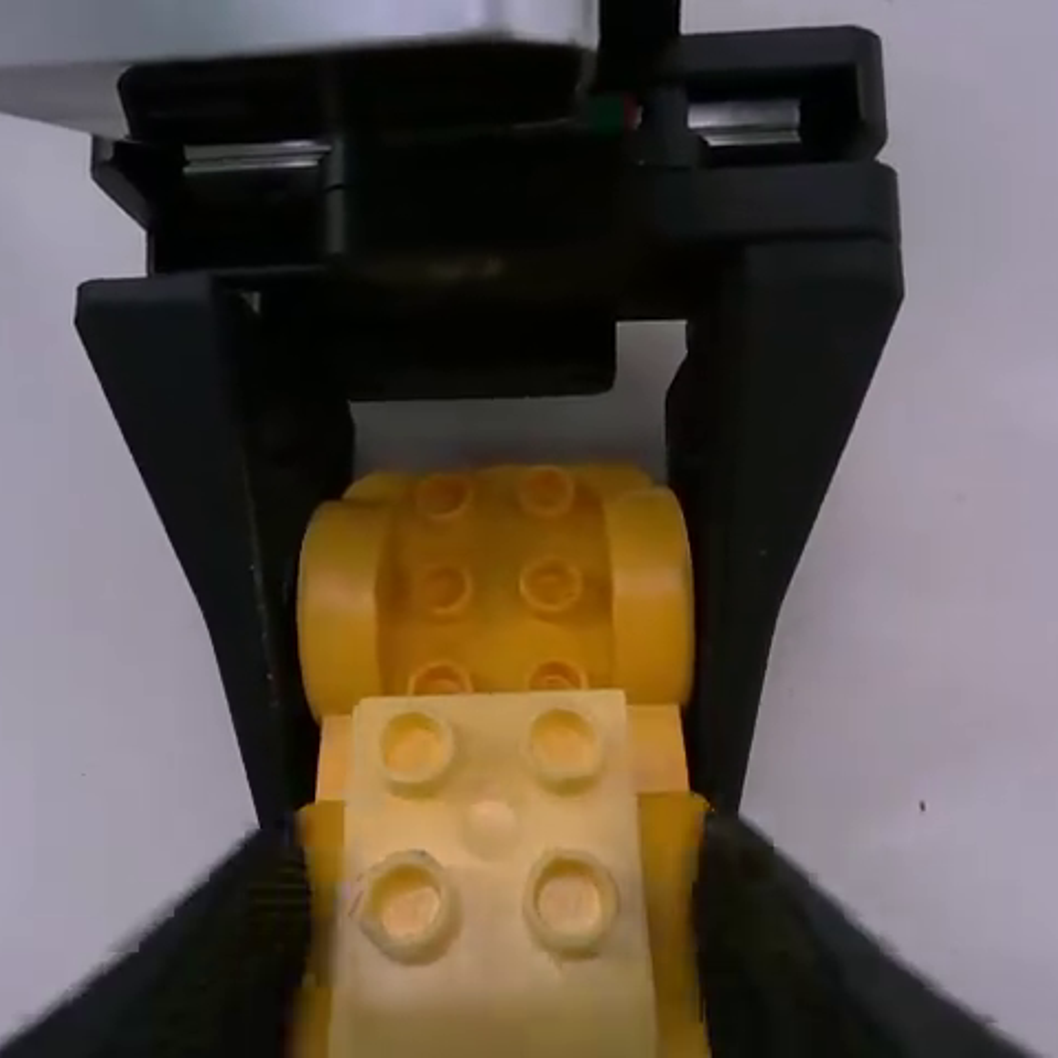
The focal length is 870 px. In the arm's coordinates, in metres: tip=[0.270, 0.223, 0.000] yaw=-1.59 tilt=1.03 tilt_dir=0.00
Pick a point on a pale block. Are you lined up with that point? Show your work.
Pale block: pixel (492, 827)
Where the gripper would land if lowered straight down: (500, 856)
Error right in the image ≈ 0.000 m
Error up in the image ≈ 0.001 m
Image right, in the arm's axes = (cos(yaw), sin(yaw)) = (cos(-1.59), sin(-1.59)) = (-0.019, -1.000)
Image up, in the arm's axes = (-sin(yaw), cos(yaw)) = (1.000, -0.019)
Move = error right × image right + error up × image up = 0.000 × (-0.019, -1.000) + 0.001 × (1.000, -0.019) = (0.001, 0.000) m
Goal = tip + move = (0.270, 0.223) + (0.001, 0.000) = (0.271, 0.223) m
Length of the move = √(0.001² + 0.000²) = 0.001 m
Lined up (within 0.02 m)? 0.001 < 0.02, so yes
